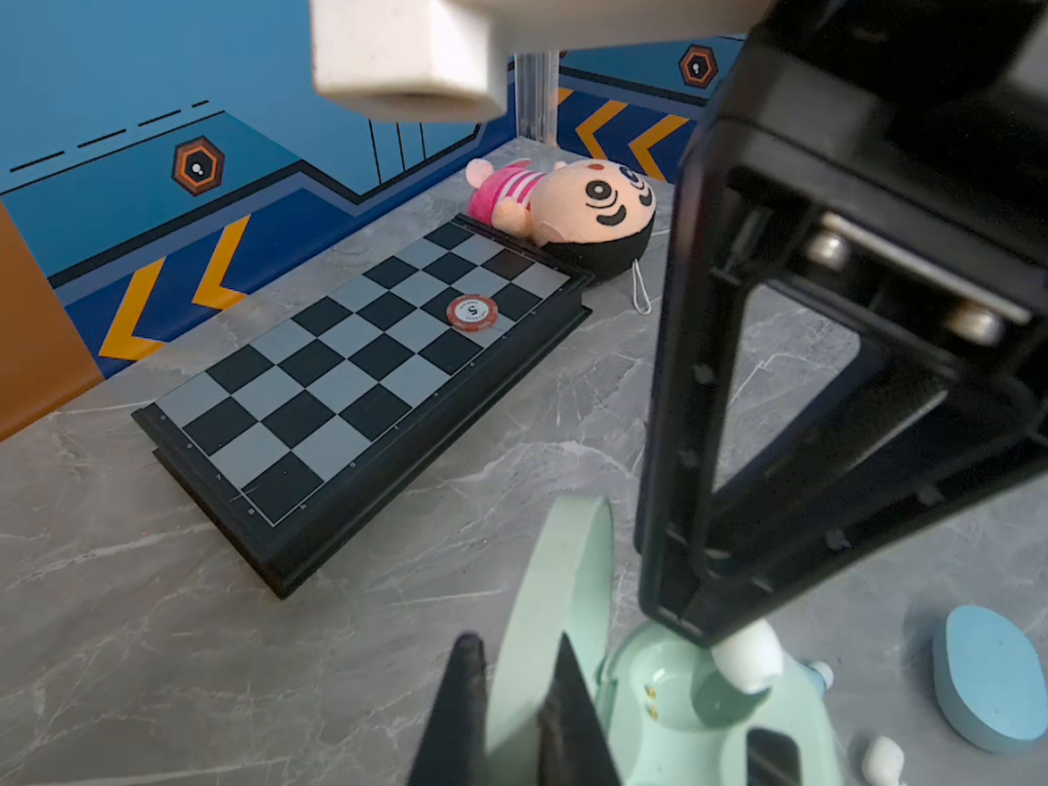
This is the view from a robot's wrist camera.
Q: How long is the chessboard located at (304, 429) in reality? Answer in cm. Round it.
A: 31cm
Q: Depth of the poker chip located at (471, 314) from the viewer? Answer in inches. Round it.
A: 18in
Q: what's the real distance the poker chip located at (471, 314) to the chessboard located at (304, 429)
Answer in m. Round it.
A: 0.15m
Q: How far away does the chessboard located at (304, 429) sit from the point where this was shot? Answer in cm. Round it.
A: 39cm
